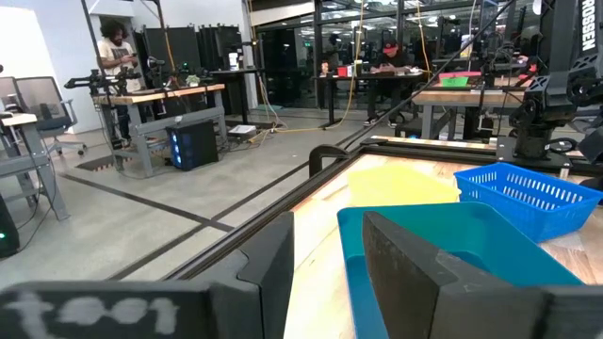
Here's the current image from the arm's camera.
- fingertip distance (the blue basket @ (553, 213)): 393 millimetres
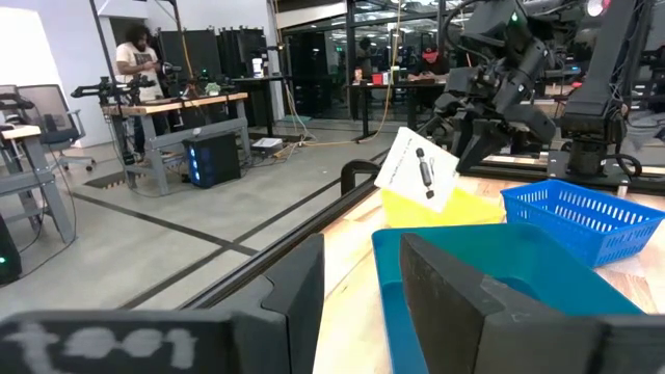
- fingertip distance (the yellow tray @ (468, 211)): 435 millimetres
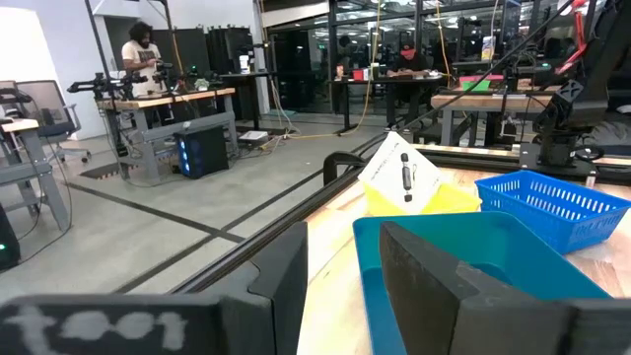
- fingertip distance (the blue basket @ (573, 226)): 387 millimetres
